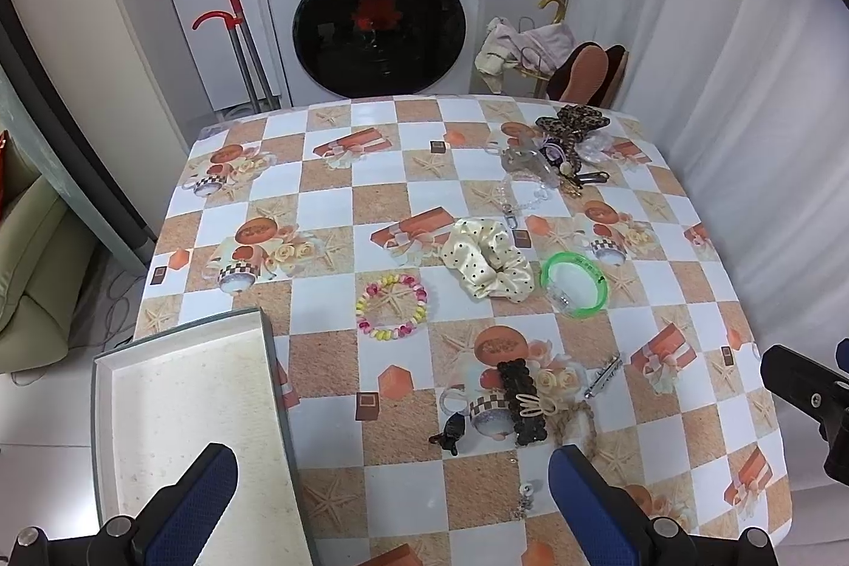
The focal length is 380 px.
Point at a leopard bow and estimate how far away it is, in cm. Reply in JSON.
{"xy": [570, 127], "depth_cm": 44.6}
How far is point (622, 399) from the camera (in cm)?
31.8
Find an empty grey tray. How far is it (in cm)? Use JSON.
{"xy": [195, 394], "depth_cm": 32.9}
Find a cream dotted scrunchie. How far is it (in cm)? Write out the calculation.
Position in the image: (487, 258)
Opposite edges: (456, 222), (521, 302)
Apparent span = √((521 - 456)² + (302 - 222)²) = 103 px
Real span ≈ 10.1 cm
Distance = focal length × real span / apparent span = 380 × 10.1 / 103 = 37.3 cm
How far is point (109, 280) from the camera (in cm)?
106.6
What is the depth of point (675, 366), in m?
0.329
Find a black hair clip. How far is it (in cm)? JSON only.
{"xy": [522, 404], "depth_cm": 30.0}
